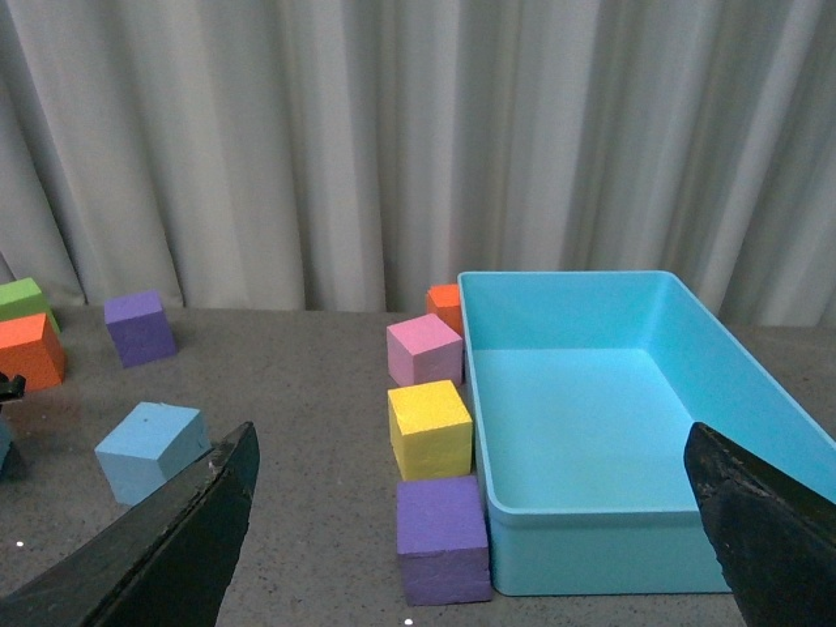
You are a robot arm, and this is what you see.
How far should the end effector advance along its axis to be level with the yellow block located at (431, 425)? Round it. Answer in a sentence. Measured along the approach axis, the fingertips are short of the yellow block located at (431, 425) by 25 cm.
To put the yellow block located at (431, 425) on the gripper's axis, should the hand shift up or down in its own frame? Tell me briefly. The gripper should go down.
